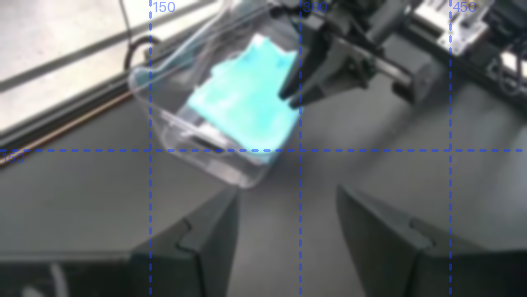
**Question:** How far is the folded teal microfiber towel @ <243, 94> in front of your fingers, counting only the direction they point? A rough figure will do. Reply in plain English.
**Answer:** The approach depth from the fingertips to the folded teal microfiber towel @ <243, 94> is about 26 centimeters.

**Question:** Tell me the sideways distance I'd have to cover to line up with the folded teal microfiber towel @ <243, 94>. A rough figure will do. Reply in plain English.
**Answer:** Measured sideways from the fingers, the position of the folded teal microfiber towel @ <243, 94> is 4 centimeters left.

